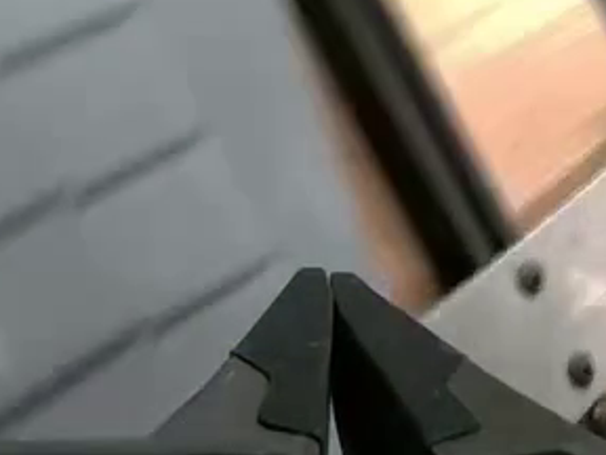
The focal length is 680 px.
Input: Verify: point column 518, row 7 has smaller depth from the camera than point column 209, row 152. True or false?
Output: false
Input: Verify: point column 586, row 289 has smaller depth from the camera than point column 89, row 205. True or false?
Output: false
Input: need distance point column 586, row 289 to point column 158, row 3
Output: 150 mm
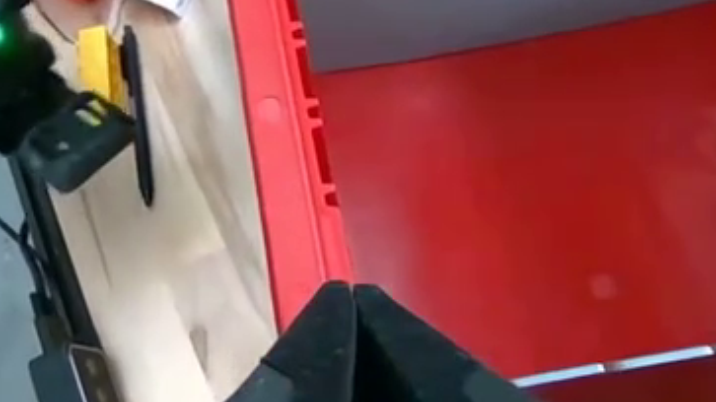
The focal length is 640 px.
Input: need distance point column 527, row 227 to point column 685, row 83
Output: 123 mm
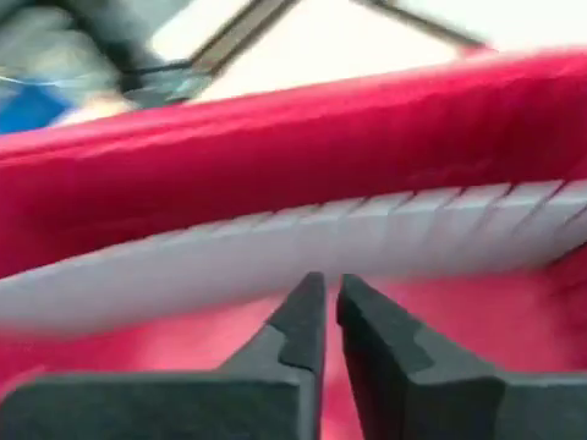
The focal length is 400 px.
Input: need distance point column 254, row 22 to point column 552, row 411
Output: 780 mm
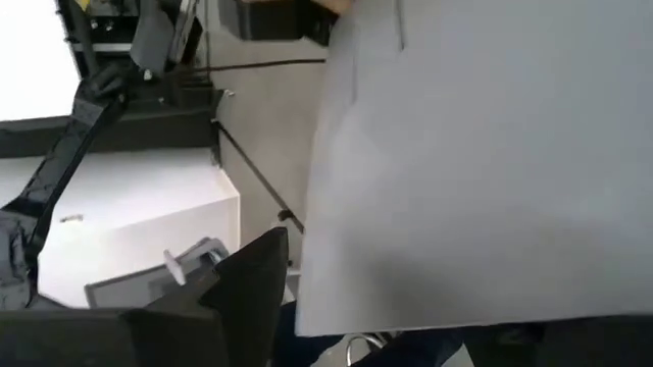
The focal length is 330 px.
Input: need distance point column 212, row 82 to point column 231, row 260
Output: 2937 mm
